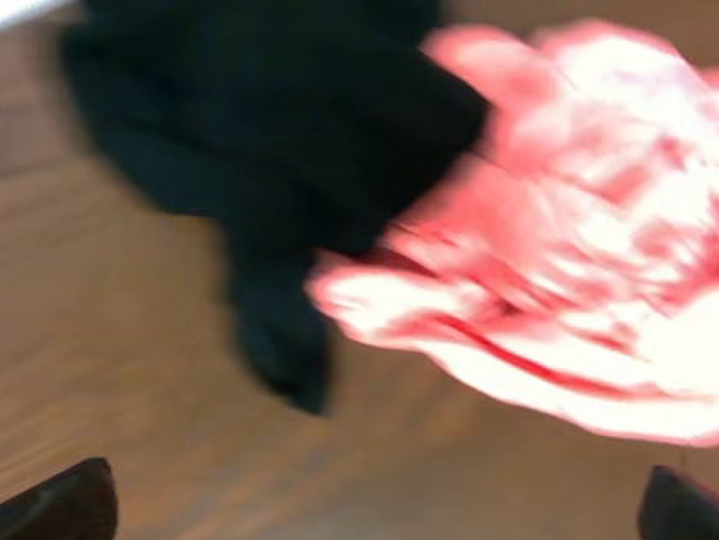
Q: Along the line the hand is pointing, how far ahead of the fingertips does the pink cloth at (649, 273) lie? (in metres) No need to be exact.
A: 0.18 m
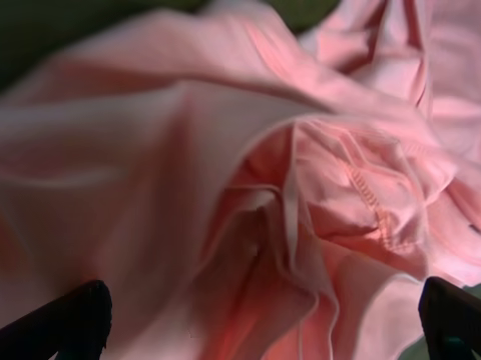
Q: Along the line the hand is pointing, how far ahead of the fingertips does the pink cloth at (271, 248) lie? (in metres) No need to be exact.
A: 0.03 m
